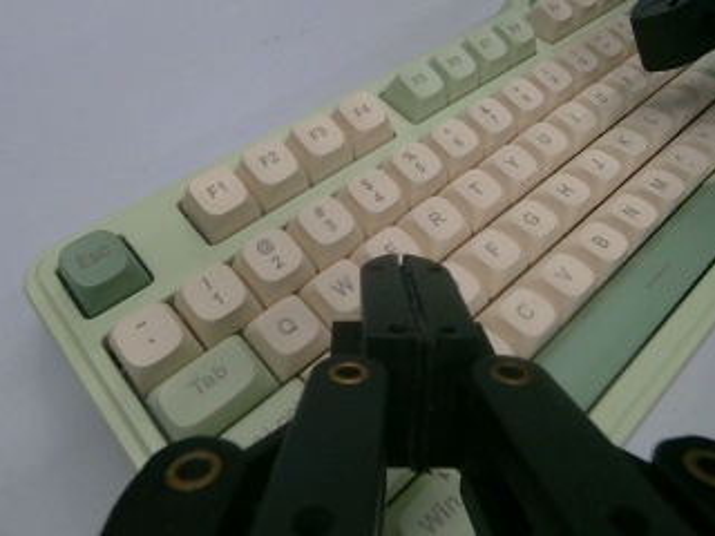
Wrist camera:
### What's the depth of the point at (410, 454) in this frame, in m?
0.075 m.

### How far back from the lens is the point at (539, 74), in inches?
Somewhere near 7.4 in.

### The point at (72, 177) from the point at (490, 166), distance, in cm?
That's roughly 16.1 cm.

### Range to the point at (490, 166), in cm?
About 16.3 cm from the camera.

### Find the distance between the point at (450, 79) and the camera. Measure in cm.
Looks like 18.0 cm.

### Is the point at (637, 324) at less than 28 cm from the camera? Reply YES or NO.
YES

